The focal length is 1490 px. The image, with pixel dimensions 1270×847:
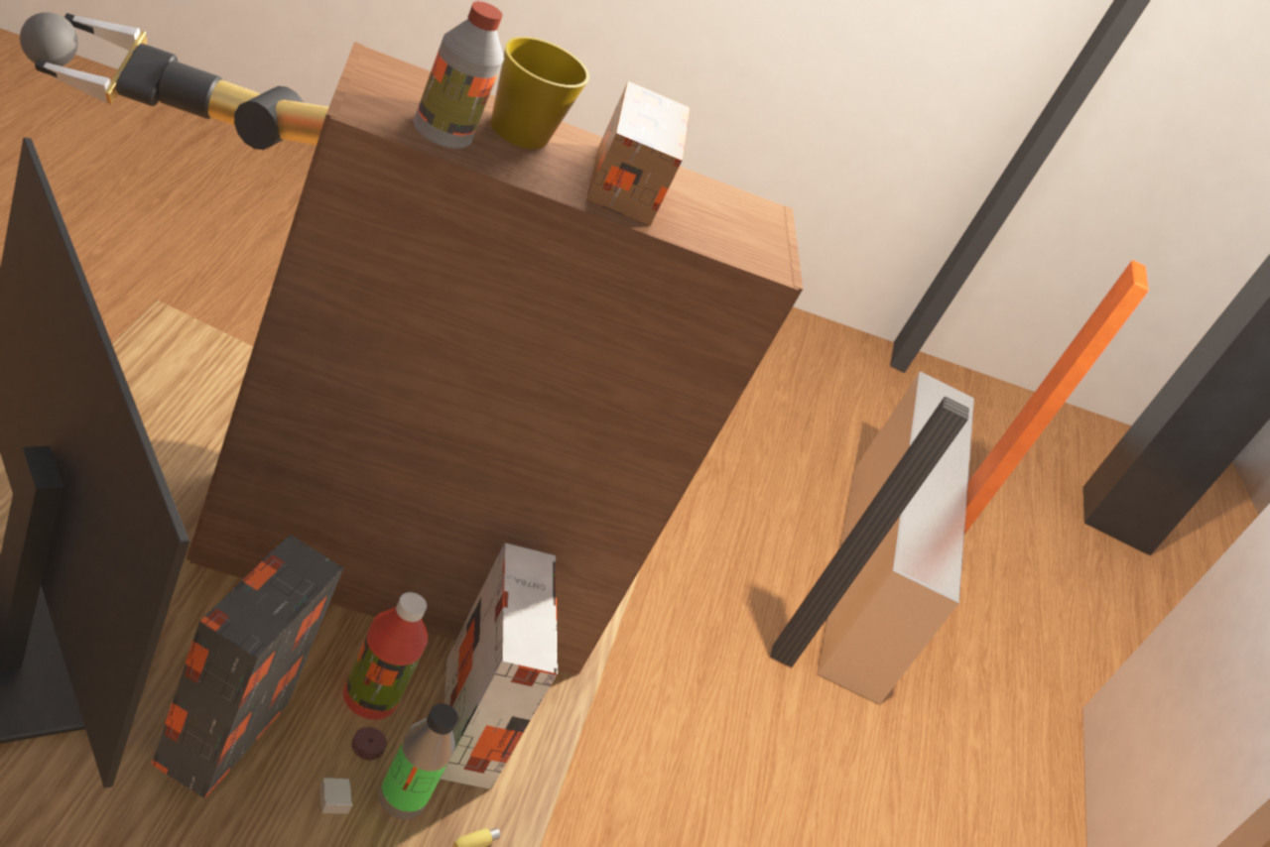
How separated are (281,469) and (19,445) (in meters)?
0.274

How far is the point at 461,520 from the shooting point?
1702 millimetres

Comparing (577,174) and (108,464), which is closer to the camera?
(108,464)

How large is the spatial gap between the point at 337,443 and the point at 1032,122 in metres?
2.977

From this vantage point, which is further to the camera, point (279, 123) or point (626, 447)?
point (279, 123)

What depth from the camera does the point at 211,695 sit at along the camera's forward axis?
144.7 cm

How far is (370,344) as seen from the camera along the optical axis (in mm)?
1551

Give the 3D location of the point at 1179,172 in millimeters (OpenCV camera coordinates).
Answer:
(1533, -708, 4208)

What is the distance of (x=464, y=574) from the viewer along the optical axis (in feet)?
5.760

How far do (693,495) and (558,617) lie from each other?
1.836 metres

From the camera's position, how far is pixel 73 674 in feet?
4.593

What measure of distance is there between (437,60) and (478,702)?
0.665m

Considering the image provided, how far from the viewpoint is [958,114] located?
13.433ft

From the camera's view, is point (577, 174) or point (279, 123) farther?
point (279, 123)

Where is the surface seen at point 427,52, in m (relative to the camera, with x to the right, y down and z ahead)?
(-0.553, -0.989, 3.975)

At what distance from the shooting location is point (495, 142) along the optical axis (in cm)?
148.0

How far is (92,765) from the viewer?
150.9cm
